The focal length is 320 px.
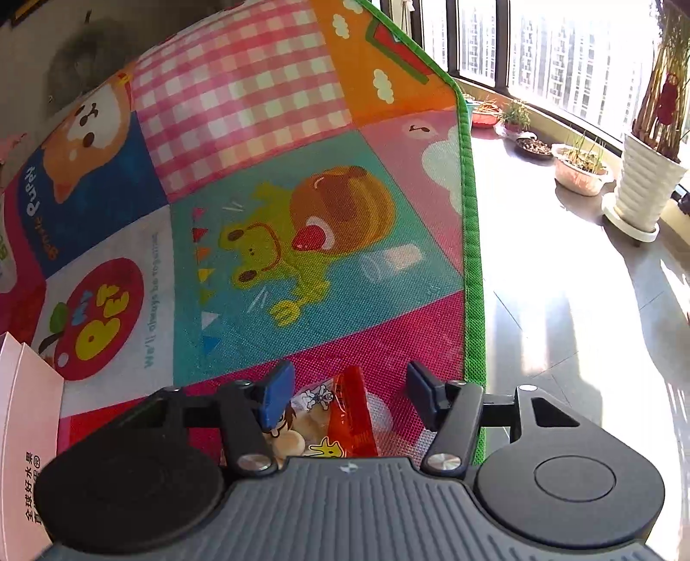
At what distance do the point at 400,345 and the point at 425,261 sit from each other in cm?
6.4

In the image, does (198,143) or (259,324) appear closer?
(259,324)

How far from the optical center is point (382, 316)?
19.1cm

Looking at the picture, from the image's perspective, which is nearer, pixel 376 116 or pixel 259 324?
pixel 259 324

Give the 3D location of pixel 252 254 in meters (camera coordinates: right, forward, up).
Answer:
(-0.075, 0.235, 0.028)

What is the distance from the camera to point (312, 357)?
17.9 centimetres

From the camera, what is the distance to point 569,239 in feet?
3.362

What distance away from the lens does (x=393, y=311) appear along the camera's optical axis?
0.629 ft

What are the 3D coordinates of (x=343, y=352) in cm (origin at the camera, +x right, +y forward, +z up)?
(-0.5, 17.9, -3.4)

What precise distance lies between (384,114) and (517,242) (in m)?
0.937

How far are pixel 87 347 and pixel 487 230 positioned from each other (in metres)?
1.179

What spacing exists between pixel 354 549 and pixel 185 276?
0.240 meters

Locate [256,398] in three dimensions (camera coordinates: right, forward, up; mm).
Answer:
(-30, 96, -34)

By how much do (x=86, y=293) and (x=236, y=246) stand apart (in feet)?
0.567

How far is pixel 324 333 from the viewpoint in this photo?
0.617 feet

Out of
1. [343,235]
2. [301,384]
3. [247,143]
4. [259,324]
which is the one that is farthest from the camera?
[247,143]

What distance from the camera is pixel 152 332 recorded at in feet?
0.660

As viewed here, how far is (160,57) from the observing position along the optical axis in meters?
0.221

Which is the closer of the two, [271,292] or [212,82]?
[271,292]

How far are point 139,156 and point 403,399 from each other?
30.6 cm

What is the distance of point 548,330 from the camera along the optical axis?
31.03 inches

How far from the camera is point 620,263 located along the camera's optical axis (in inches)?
36.01

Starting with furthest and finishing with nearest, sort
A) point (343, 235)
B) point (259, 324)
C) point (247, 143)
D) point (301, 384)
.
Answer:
point (247, 143)
point (343, 235)
point (259, 324)
point (301, 384)
